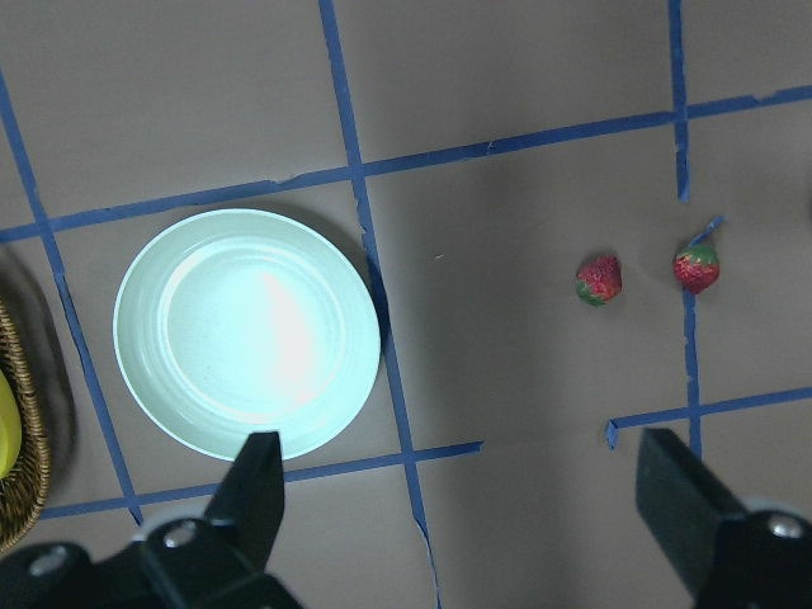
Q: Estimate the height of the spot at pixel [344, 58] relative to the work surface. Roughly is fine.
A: It's 0 inches up.
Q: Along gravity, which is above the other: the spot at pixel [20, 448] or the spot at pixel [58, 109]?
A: The spot at pixel [20, 448] is higher.
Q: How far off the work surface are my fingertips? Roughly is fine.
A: I'd estimate 12 inches.
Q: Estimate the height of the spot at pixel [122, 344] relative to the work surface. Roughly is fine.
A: It's 1 inch up.
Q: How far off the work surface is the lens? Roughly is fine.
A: The camera is at 18 inches.
